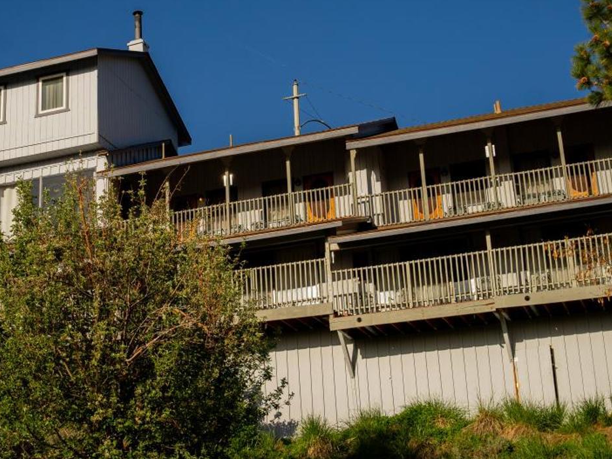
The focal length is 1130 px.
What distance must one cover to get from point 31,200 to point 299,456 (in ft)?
30.4

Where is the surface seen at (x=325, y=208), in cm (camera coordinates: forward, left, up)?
(3115, -54, 59)

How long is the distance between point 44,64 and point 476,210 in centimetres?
1422

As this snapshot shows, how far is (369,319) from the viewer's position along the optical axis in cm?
2766

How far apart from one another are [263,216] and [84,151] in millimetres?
6115

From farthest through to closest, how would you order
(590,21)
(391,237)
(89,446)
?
(391,237) → (590,21) → (89,446)

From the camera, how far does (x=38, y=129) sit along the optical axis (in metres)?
34.1

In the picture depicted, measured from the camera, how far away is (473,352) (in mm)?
27758

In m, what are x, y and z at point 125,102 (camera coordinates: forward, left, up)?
(35.94, 5.79, 4.09)

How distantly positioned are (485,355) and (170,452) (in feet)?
40.6

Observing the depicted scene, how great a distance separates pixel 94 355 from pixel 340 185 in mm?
15786

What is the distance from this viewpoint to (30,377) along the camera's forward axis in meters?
16.9

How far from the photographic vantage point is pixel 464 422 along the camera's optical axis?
85.4 ft

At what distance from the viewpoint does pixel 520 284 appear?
27.2m

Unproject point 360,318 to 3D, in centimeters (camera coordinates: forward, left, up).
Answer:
(2767, -131, -216)

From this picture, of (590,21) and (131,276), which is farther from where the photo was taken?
(590,21)

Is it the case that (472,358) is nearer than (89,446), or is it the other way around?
(89,446)

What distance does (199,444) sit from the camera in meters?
17.3

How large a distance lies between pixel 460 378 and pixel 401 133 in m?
6.80

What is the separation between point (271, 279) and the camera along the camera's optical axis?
30.2 meters

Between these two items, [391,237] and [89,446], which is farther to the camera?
[391,237]

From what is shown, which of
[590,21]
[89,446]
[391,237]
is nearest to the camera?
[89,446]

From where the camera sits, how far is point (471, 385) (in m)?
27.4
